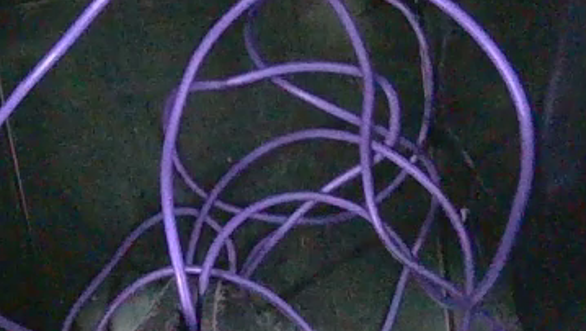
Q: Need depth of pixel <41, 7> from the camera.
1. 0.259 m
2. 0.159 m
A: 2.
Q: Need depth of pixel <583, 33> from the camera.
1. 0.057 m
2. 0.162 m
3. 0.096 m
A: 3.
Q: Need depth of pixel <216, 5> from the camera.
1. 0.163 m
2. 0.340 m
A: 1.
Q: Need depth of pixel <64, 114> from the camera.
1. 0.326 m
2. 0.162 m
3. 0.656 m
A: 2.
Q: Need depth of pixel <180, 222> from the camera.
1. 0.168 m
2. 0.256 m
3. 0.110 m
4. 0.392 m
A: 1.
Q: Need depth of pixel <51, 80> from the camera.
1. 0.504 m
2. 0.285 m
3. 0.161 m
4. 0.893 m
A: 3.
